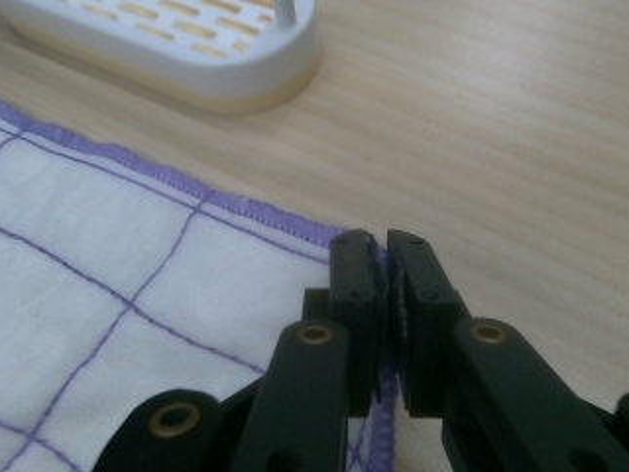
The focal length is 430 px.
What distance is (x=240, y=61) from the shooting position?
15.2cm

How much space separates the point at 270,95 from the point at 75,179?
0.081 metres

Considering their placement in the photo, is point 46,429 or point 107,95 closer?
point 46,429

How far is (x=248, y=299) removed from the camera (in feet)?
0.457

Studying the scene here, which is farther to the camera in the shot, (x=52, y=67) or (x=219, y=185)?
(x=52, y=67)

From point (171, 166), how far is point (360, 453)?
0.401 feet

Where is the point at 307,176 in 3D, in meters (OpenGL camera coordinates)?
(-0.002, 0.022, -0.159)

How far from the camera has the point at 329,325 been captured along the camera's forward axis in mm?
72

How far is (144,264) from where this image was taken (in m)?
0.148

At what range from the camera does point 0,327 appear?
0.143m

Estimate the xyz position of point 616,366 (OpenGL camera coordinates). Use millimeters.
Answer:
(87, -38, -119)

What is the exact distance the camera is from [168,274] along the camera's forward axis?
0.479 ft

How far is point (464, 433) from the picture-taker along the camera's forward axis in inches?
2.53

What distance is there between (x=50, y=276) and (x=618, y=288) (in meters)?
0.187

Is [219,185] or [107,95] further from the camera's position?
[107,95]

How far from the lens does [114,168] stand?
16.8 cm

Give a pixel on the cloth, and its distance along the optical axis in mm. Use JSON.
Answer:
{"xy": [67, 295], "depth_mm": 146}

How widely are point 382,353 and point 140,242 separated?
0.332 ft
